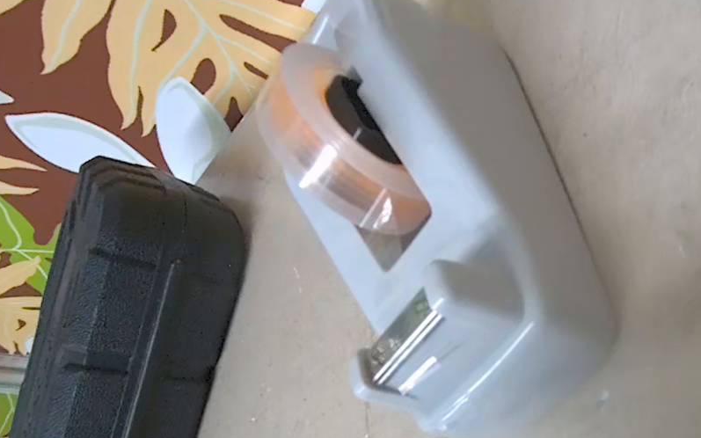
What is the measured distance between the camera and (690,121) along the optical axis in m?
0.124

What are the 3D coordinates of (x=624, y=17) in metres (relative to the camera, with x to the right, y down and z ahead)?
(0.071, -0.049, 0.151)

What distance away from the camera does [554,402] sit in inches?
5.27

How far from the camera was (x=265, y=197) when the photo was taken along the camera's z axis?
344 millimetres

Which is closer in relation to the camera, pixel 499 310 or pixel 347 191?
pixel 499 310

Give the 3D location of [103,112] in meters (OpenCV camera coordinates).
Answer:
(-0.160, -0.062, 0.485)

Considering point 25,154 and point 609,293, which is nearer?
point 609,293

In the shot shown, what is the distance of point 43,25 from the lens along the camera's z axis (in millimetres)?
426

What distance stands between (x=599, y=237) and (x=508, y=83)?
0.056 meters

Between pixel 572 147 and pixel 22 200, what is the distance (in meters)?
0.530

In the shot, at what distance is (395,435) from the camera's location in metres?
0.190

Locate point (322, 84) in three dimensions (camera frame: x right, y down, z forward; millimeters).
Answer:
(-5, -29, 159)

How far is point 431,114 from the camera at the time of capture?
0.144m

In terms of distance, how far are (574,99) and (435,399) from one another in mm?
84

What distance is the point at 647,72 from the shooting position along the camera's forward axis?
139 mm

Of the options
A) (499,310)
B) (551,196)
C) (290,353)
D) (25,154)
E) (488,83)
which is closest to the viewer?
(499,310)

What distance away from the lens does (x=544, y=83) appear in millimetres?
171

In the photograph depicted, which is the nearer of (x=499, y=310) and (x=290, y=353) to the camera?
(x=499, y=310)

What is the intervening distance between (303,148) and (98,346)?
0.211 meters

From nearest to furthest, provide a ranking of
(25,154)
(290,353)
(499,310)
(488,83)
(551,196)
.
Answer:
(499,310) < (551,196) < (488,83) < (290,353) < (25,154)

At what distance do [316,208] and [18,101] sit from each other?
1.215ft

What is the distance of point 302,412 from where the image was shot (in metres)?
0.251

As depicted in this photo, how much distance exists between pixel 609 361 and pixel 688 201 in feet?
0.124
